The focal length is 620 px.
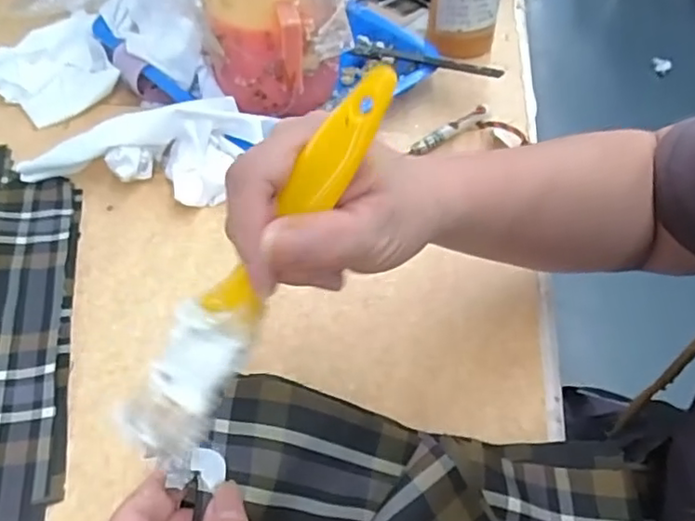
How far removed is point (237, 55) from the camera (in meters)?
0.491

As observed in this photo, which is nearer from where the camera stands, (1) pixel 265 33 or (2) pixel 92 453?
(2) pixel 92 453

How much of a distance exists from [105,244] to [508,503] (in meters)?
0.318

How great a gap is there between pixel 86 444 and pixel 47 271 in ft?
0.439

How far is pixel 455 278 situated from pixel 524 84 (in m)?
0.247

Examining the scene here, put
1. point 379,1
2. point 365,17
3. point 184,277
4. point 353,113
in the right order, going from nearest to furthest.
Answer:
1. point 353,113
2. point 184,277
3. point 365,17
4. point 379,1

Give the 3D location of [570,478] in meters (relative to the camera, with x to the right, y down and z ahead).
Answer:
(0.111, 0.109, 0.315)

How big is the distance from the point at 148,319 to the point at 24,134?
23.0cm

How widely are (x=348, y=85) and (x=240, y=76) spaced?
11.4 cm

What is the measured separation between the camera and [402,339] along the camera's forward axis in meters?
0.393

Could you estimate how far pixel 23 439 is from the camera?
346mm

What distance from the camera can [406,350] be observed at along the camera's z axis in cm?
38.9

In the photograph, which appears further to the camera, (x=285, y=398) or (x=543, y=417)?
(x=543, y=417)

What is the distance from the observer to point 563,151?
0.348 m

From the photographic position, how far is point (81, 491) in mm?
331

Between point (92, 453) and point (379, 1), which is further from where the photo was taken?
point (379, 1)

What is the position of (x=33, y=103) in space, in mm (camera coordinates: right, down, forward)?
(-272, -135, 530)

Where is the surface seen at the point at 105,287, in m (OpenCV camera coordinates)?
(-0.166, 0.018, 0.422)

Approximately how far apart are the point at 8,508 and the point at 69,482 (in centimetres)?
3.1

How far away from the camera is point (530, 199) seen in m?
0.314

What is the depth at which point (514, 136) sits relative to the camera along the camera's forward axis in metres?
0.500

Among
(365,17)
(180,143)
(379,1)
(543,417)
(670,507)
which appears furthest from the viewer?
(379,1)

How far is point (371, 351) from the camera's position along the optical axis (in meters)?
0.386
